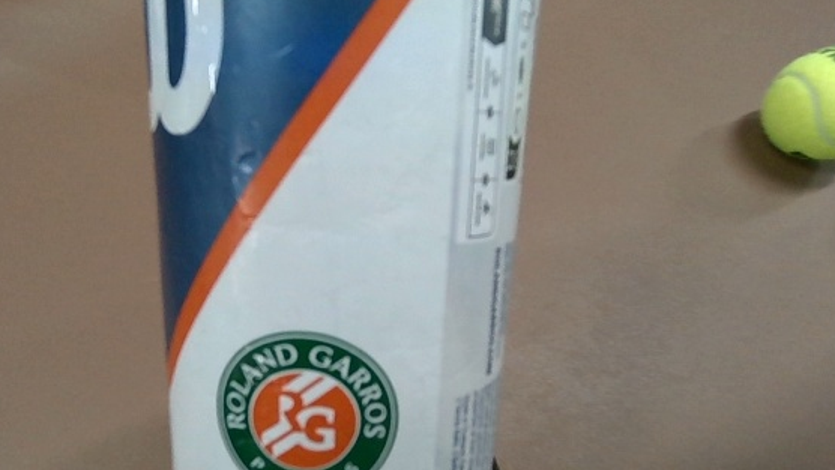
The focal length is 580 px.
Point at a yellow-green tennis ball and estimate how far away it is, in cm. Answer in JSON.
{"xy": [810, 101], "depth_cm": 33.6}
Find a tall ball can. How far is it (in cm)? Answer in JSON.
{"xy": [341, 60], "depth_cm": 7.7}
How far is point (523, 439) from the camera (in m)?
0.29
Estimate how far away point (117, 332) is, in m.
0.31
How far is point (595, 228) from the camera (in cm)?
34.6
